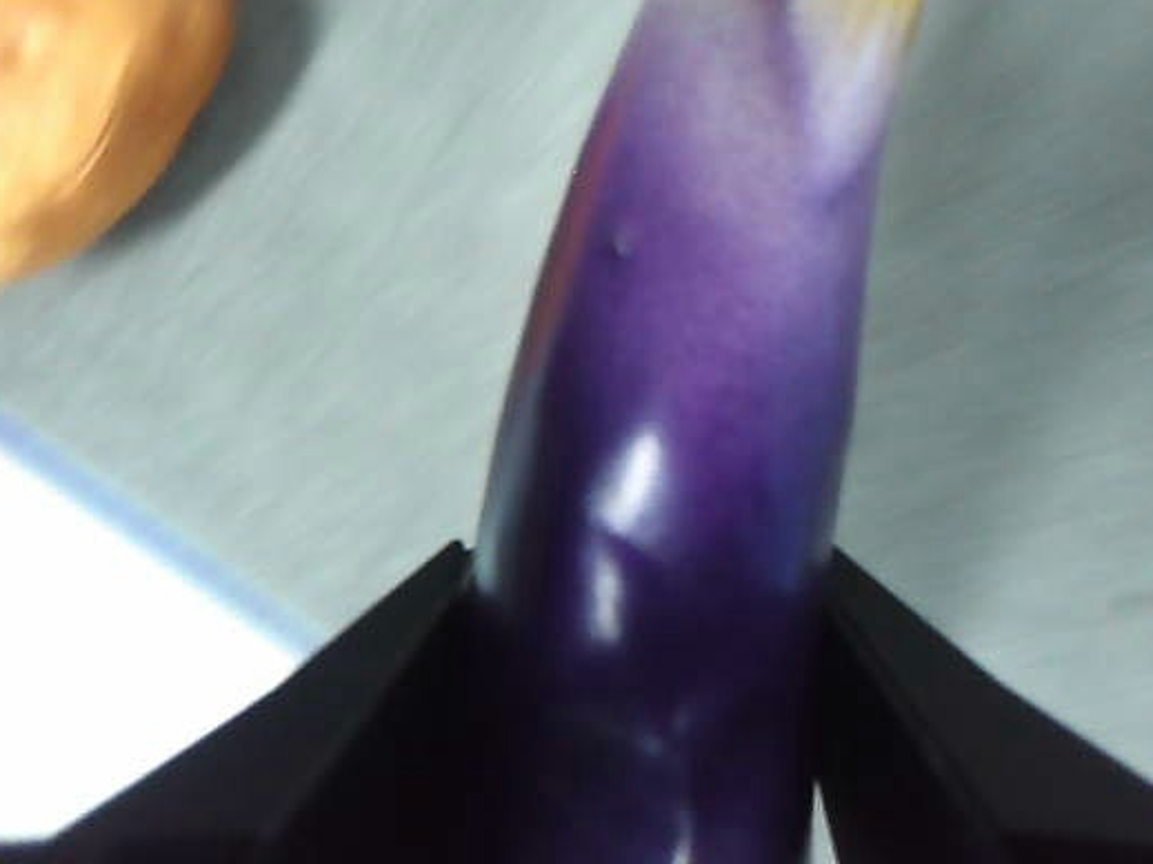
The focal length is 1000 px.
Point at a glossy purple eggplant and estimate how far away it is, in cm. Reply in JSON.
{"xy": [720, 354], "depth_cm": 8.4}
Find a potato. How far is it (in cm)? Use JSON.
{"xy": [56, 63], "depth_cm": 19.7}
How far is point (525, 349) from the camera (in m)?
0.095
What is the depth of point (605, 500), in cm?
8.2
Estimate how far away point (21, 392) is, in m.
0.248
